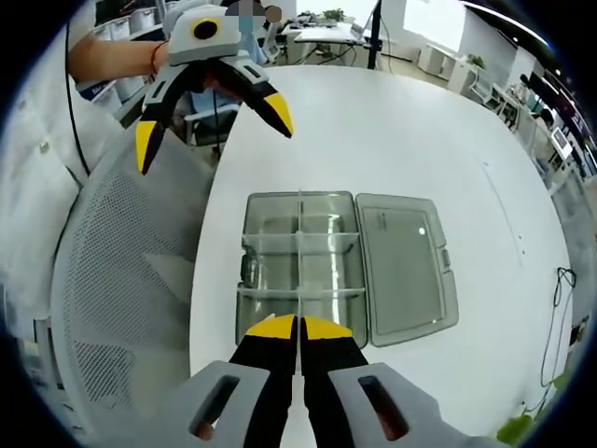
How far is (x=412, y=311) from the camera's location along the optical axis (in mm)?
168

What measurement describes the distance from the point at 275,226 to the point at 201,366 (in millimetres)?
199

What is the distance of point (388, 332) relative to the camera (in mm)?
157

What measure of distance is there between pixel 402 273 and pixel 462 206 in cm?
19.3

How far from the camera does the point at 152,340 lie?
0.154 meters

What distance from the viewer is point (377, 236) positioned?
0.668 ft

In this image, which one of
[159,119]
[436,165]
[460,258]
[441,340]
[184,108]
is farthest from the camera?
[184,108]

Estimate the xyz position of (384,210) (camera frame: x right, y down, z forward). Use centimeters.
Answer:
(10.1, -2.1, 21.7)

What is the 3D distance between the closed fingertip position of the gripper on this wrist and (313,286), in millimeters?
84

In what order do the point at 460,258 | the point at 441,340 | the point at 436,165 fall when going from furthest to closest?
1. the point at 436,165
2. the point at 460,258
3. the point at 441,340

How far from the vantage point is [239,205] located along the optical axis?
0.261 metres

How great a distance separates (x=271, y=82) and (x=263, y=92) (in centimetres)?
41.6

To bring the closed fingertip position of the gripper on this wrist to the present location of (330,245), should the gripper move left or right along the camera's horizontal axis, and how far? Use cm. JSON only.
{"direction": "right", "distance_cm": 2.9}

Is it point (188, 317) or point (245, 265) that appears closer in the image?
point (245, 265)

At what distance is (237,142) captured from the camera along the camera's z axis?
1.065 ft

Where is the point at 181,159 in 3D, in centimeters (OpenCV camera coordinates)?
(-17.3, -10.1, 24.0)

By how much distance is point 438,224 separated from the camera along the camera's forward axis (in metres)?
0.203

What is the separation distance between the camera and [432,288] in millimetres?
178

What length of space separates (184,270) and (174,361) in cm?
12.5

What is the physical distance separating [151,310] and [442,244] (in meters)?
0.360

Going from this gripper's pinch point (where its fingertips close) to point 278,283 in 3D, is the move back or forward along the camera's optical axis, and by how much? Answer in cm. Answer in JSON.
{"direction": "forward", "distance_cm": 8.7}

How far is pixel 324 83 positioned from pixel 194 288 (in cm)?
56.1

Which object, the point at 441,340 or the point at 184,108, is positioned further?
the point at 184,108

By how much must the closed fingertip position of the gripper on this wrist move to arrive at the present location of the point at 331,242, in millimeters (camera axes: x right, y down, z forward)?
(29, -47, 73)

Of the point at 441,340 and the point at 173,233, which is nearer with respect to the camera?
the point at 441,340

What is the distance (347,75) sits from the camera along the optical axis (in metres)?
0.474

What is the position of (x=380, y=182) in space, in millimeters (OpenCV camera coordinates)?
(120, -67, 270)
